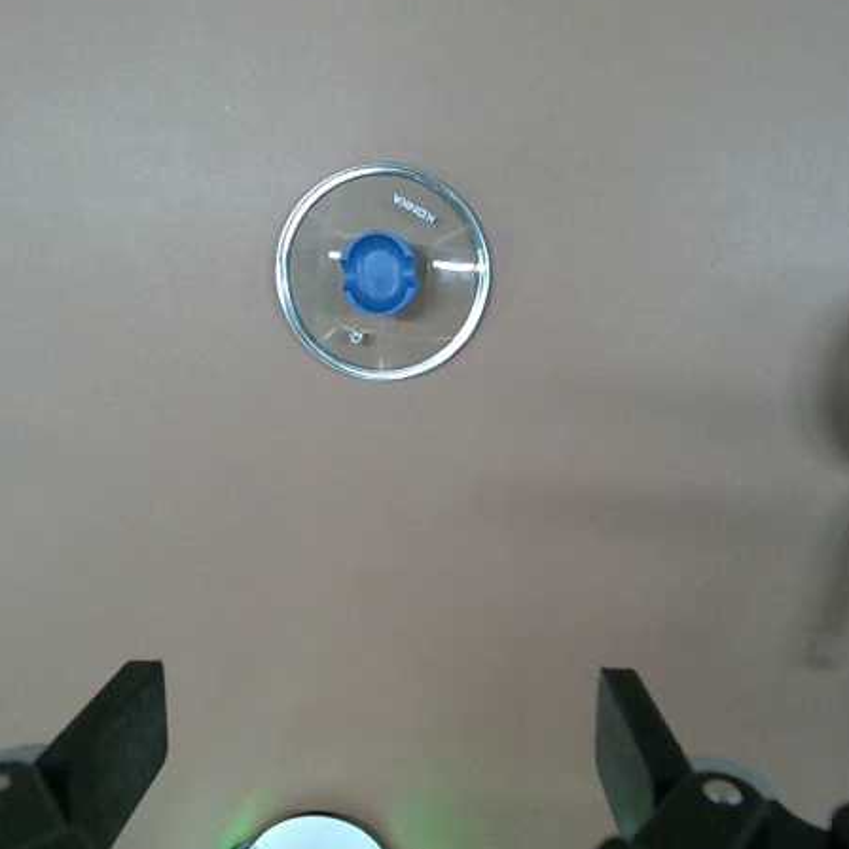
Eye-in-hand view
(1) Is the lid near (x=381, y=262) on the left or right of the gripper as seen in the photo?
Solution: The lid near (x=381, y=262)? left.
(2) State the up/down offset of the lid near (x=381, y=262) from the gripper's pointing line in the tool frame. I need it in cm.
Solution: A correction of 15.4cm up.
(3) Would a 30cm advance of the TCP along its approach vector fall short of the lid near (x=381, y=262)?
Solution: yes
